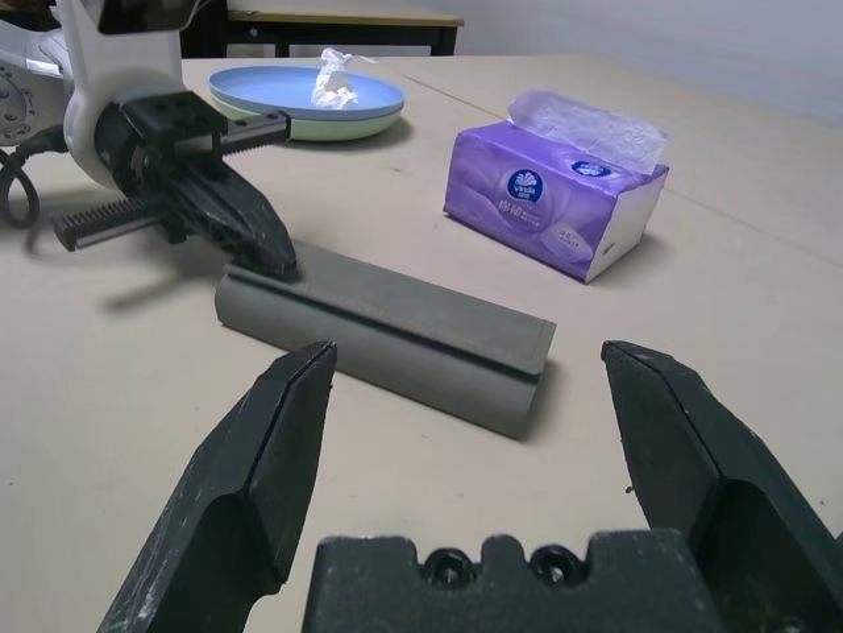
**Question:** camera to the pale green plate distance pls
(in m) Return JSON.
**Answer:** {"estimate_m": 0.457}

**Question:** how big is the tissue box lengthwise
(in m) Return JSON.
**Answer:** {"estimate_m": 0.140}

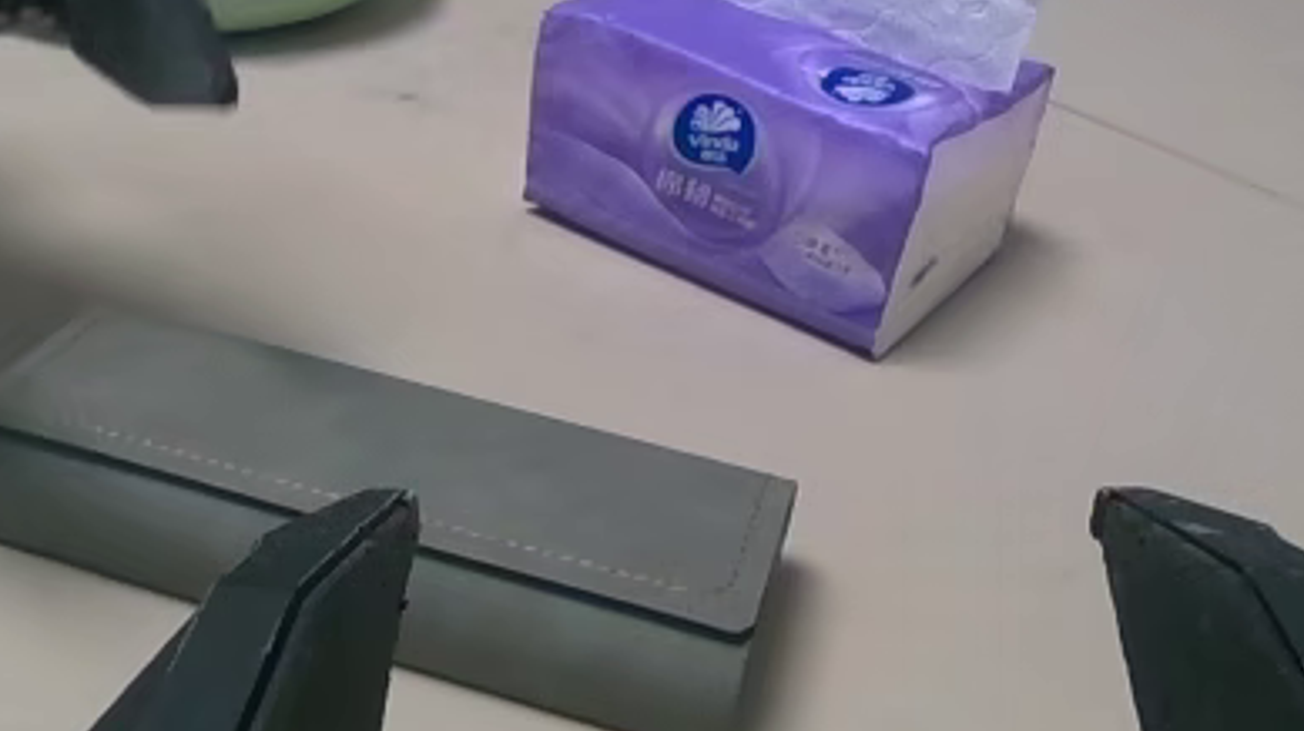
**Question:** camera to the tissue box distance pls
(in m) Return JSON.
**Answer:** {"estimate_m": 0.335}

